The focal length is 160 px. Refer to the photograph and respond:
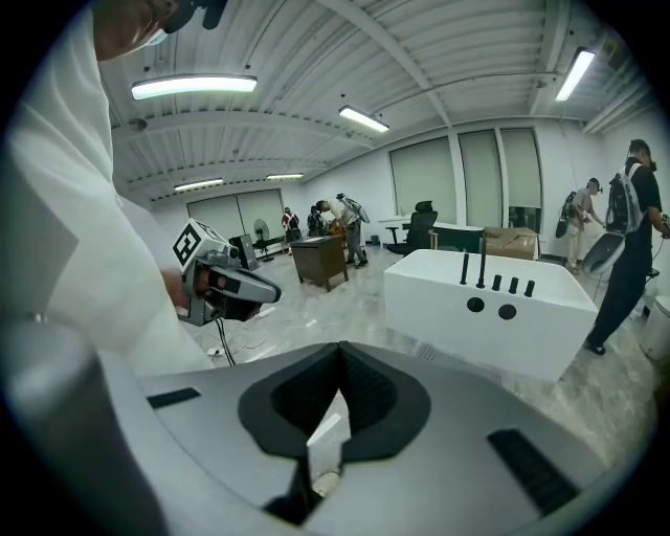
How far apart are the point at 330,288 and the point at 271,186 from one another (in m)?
4.795

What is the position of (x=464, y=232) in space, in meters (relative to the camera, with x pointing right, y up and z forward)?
(2.374, 0.631, 2.472)

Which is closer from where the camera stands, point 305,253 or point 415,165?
point 305,253

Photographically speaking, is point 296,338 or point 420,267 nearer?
point 420,267

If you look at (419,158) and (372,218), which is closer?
(419,158)

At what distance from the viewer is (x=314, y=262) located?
86.59 inches

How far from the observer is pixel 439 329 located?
0.994m

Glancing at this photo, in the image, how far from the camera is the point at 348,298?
6.560ft

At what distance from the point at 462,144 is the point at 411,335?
3.904 metres

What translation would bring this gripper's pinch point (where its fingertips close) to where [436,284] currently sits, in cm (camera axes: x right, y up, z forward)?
(65.0, -6.2, 82.7)

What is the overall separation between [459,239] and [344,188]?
3.580m

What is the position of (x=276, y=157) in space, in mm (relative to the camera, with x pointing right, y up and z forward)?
(-1564, 2836, 3505)

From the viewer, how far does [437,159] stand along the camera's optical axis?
2813 millimetres

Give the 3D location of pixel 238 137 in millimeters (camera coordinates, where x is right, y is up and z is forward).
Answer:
(-1813, 2366, 2146)

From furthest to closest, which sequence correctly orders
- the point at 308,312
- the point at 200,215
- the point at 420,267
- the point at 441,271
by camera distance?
the point at 200,215 → the point at 308,312 → the point at 420,267 → the point at 441,271

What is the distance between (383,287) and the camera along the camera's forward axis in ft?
6.968

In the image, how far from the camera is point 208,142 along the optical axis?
1.925 metres

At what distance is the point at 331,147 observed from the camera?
11.582 ft

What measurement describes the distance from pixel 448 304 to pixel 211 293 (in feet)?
3.834

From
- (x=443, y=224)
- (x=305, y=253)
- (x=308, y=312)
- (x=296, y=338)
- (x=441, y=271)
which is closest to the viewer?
(x=441, y=271)

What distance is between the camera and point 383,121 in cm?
249.2

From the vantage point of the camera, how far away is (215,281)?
0.192 meters

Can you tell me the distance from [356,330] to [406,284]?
659mm

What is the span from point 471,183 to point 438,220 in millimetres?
1121

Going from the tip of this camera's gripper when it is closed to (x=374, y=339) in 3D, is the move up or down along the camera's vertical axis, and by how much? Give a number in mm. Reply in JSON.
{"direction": "down", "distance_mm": 576}

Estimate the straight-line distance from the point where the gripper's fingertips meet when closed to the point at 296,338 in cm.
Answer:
152.2

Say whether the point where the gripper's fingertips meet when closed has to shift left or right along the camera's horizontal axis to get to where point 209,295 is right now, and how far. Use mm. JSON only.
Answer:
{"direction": "left", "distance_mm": 190}
